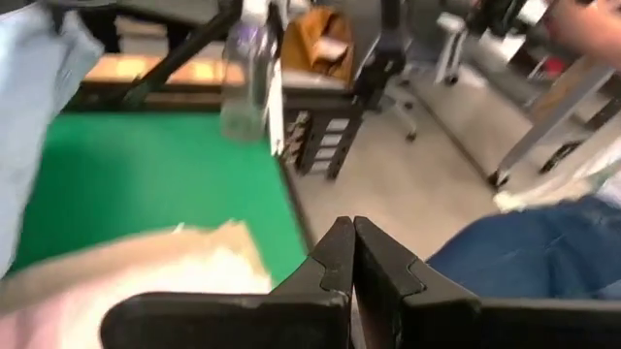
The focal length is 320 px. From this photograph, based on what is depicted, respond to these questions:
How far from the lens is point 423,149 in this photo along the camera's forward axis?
2.082m

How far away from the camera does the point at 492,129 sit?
2513 millimetres

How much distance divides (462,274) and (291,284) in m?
0.646

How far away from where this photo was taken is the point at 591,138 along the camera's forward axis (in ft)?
5.879

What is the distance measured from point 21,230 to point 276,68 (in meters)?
0.393

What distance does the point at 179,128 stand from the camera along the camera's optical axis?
1.741ft

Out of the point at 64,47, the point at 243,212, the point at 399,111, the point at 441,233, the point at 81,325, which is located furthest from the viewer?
the point at 399,111

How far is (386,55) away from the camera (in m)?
0.595

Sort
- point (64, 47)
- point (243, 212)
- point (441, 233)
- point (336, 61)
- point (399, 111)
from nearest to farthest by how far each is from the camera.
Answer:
1. point (64, 47)
2. point (243, 212)
3. point (336, 61)
4. point (441, 233)
5. point (399, 111)

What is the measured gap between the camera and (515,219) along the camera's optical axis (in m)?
0.684

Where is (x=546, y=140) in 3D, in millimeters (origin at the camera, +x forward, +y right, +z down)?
(1708, 1283, -205)

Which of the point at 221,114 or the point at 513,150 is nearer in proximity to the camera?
the point at 221,114

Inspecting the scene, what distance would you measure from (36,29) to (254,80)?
264 millimetres

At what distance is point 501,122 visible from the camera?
8.678ft

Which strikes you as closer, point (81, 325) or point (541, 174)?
point (81, 325)

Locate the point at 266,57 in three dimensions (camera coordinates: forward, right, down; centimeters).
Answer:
(48.3, -7.2, -18.5)

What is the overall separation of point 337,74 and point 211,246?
3.293 feet

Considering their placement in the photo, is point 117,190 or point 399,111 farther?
point 399,111

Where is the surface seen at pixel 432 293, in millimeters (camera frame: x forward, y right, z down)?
(58, 22, 22)

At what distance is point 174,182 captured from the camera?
0.455 meters

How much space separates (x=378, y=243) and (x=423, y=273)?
1.8cm

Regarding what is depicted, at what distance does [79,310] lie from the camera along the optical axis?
237 mm

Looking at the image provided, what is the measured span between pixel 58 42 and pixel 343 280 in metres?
0.421
